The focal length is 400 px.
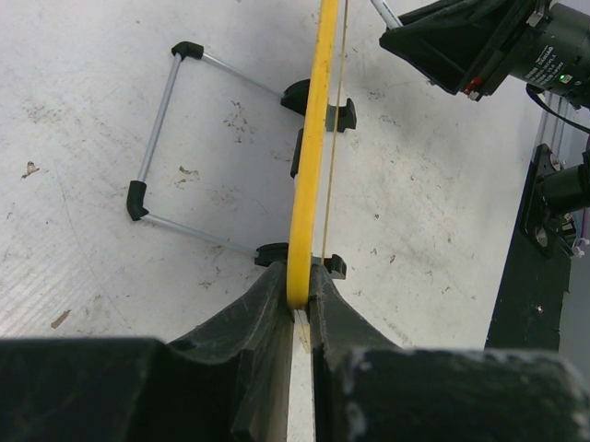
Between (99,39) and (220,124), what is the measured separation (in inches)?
4.04

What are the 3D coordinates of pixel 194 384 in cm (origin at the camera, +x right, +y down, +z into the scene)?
(-1.1, 1.8, 4.3)

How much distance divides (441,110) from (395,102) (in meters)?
0.083

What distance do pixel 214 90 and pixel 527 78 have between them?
9.86 inches

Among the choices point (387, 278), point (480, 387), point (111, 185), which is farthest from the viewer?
point (387, 278)

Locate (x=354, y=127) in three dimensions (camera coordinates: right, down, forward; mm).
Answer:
(57, -88, 374)

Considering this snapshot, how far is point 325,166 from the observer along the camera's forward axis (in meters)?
0.374

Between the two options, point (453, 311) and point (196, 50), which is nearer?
point (196, 50)

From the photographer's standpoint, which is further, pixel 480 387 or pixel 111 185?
pixel 111 185

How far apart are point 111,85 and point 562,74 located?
1.087 ft

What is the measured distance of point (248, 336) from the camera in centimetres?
8.0

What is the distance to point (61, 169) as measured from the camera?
258 mm

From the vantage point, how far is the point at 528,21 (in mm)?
259

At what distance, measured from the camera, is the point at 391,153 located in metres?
0.427

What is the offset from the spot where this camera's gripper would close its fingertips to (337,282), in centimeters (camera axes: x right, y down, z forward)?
(3.6, 3.4, 19.5)

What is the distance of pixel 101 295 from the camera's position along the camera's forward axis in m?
0.251

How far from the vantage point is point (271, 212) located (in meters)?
0.329

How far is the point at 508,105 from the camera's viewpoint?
602 millimetres

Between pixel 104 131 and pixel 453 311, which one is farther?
pixel 453 311

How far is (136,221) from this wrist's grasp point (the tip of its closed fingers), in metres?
0.166

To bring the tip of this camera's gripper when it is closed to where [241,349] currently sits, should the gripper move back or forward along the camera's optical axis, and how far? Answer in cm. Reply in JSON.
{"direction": "back", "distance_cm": 7.8}

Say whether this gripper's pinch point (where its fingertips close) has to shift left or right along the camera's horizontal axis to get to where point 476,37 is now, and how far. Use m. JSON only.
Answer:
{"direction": "right", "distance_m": 0.136}

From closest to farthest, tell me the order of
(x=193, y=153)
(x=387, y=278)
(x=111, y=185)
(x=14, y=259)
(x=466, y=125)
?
1. (x=14, y=259)
2. (x=111, y=185)
3. (x=193, y=153)
4. (x=387, y=278)
5. (x=466, y=125)

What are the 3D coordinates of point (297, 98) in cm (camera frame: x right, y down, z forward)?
(0.3, -11.0, 36.2)

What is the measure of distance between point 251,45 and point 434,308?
0.310m

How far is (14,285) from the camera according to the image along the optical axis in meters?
0.230

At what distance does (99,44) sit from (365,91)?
0.258 meters
